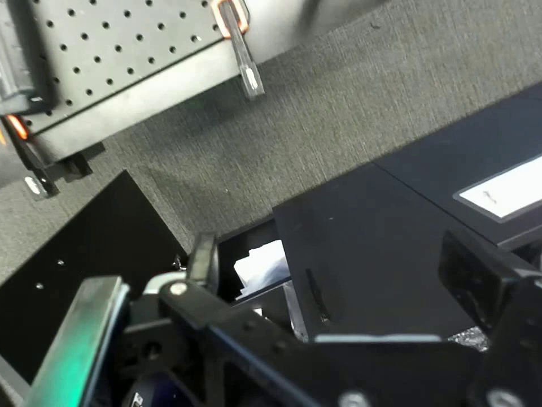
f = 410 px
Query: How far away does the perforated metal plate at x=145, y=51 sit from the point where this was shot?
Result: 43.4 centimeters
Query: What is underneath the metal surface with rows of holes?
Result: Grey carpet is underneath it.
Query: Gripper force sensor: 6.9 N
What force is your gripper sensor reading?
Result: 6.9 N
Query: closer to camera: the spot at pixel x=16, y=59 or the spot at pixel x=271, y=99?
Result: the spot at pixel x=16, y=59
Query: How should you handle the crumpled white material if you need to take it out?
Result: Pinch a loose edge gently and lift it slowly so that it doesn't tear or snag.
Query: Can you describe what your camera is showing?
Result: I see a grey carpeted floor with a perforated metal surface at the upper left, black panels and an open black compartment holding something white and crumpled, and parts of a gripper along the bottom.
